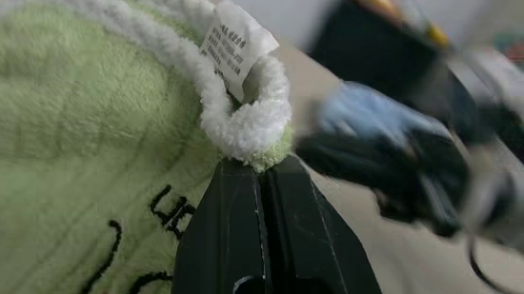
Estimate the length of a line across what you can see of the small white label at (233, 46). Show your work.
Actual span ≈ 1.8 cm
Endpoints: (217, 71), (253, 17)
Apparent span = √((253 − 217)² + (71 − 17)²) = 65 px
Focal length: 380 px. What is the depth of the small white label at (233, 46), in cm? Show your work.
Distance from the camera = focal length × actual span / apparent span = 380 × 1.8 / 65 = 10.5 cm
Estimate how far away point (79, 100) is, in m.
0.113
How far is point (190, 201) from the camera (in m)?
0.107
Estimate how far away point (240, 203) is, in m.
0.070
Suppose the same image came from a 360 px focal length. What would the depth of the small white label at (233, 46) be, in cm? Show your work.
Distance from the camera = focal length × actual span / apparent span = 360 × 1.8 / 65 = 10.0 cm
